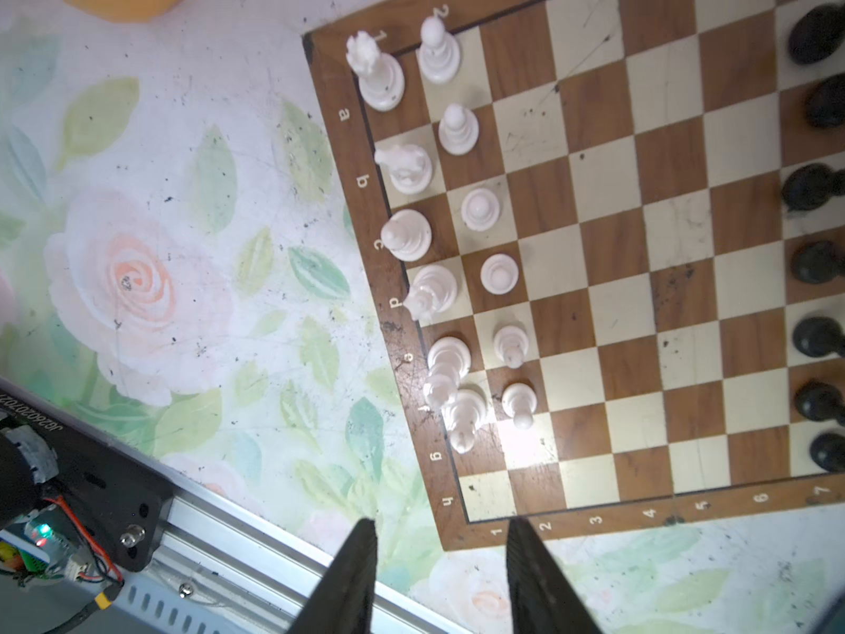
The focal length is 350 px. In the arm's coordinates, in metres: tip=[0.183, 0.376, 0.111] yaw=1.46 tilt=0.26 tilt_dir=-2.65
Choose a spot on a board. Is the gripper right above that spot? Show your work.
Board: pixel (630, 275)
Spot straight below the gripper: (457, 428)
Offset right in the image ≈ 0.070 m
Offset up in the image ≈ 0.057 m
Image right, in the arm's axes = (cos(yaw), sin(yaw)) = (cos(1.46), sin(1.46)) = (0.111, 0.994)
Image up, in the arm's axes = (-sin(yaw), cos(yaw)) = (-0.994, 0.111)
Move = offset right × image right + offset up × image up = 0.070 × (0.111, 0.994) + 0.057 × (-0.994, 0.111) = (-0.049, 0.076) m
New position = tip + move = (0.183, 0.376) + (-0.049, 0.076) = (0.134, 0.452) m
Distance to move = √((-0.049)² + 0.076²) = 0.090 m
Lined up (within 0.02 m)? 0.090 ≥ 0.02, so no
